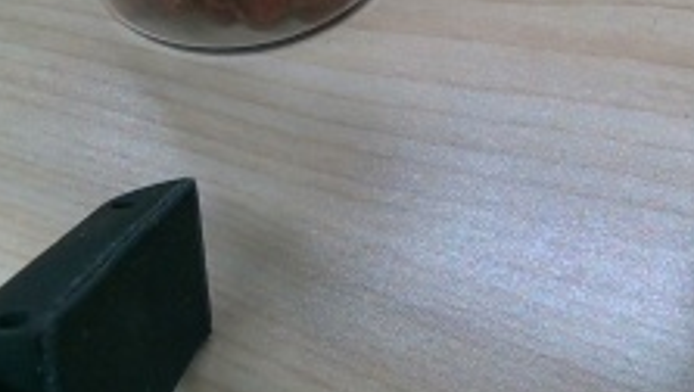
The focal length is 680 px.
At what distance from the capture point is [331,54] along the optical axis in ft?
0.41

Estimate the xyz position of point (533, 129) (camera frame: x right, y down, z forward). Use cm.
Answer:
(3.2, -1.1, 11.3)

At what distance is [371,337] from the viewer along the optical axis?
10.0cm

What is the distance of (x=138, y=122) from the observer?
0.12m

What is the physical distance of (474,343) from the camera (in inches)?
3.85

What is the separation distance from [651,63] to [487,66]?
3.0 cm

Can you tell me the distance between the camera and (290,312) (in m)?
0.10

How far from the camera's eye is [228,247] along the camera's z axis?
10.9 cm

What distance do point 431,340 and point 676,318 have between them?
37 millimetres

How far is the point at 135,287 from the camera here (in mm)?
72

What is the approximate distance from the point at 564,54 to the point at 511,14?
0.01 m

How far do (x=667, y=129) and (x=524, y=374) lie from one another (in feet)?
0.16

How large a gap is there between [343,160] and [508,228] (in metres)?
0.03

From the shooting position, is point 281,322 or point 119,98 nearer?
point 281,322

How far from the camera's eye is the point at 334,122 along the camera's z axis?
11.7 centimetres

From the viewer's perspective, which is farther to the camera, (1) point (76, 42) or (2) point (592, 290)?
(1) point (76, 42)

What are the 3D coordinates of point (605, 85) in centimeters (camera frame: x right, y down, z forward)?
(4.6, -2.0, 11.5)

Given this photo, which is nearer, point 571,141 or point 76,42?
point 571,141

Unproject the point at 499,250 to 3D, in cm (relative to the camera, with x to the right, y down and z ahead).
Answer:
(2.4, 0.8, 10.4)

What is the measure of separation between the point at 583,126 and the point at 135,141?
76 millimetres

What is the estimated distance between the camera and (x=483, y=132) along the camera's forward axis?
113 mm
